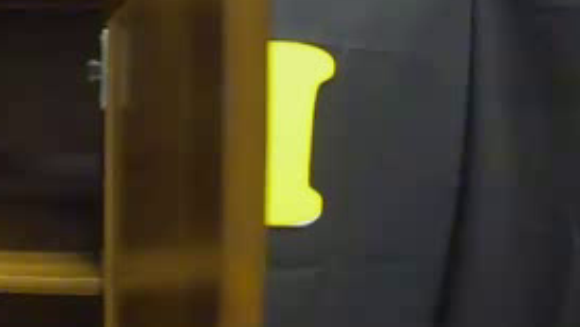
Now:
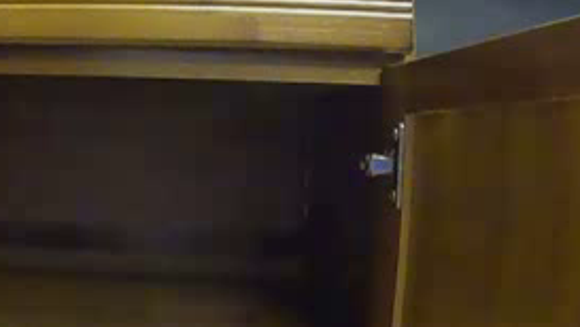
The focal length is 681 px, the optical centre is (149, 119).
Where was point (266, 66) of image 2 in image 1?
out of view
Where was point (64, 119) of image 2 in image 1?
out of view
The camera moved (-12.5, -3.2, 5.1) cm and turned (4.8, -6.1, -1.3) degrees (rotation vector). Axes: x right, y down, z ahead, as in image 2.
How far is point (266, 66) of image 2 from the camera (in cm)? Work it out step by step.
In image 1: out of view, so can't triangulate
Depth: about 40.5 cm
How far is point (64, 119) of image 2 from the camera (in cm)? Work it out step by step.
In image 1: out of view, so can't triangulate
Depth: about 78.1 cm
